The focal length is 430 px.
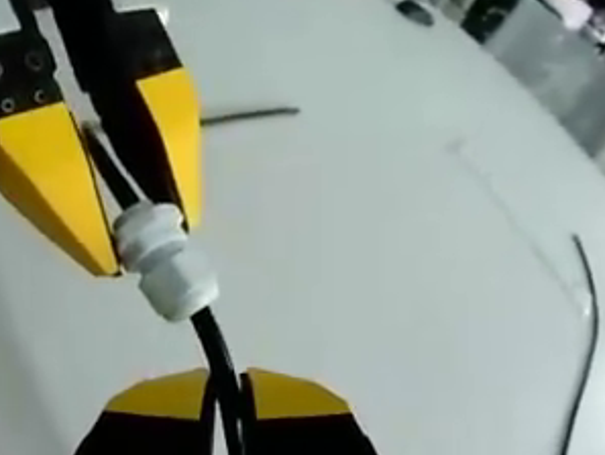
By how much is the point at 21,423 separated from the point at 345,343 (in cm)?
21.7

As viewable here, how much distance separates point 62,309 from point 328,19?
627 mm

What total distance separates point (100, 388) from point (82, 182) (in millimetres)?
165

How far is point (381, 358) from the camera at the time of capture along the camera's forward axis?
31.2 cm

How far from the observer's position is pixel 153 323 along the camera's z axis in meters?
0.251

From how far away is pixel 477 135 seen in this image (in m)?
0.633

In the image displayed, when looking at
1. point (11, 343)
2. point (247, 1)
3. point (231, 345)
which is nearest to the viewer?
point (11, 343)

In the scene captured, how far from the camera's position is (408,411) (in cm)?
29.4

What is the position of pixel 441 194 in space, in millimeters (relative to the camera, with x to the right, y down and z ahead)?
(161, -33, 479)

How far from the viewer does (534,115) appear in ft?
2.913

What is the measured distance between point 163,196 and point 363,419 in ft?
0.741

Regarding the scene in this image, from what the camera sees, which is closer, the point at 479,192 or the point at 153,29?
the point at 153,29

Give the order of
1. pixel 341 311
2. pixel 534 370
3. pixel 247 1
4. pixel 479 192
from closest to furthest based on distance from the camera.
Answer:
pixel 341 311
pixel 534 370
pixel 479 192
pixel 247 1

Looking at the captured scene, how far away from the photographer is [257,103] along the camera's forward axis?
43.0 centimetres

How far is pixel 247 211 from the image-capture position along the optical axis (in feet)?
1.110

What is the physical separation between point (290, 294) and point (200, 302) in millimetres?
199

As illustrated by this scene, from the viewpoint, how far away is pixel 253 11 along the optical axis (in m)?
0.569

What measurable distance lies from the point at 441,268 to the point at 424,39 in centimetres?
62.2

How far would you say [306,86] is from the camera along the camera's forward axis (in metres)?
0.493

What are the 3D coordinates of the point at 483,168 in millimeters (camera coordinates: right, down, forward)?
(261, -74, 574)

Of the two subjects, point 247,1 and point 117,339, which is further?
point 247,1

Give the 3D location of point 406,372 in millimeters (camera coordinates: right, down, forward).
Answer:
(83, 111, 314)

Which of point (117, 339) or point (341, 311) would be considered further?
point (341, 311)
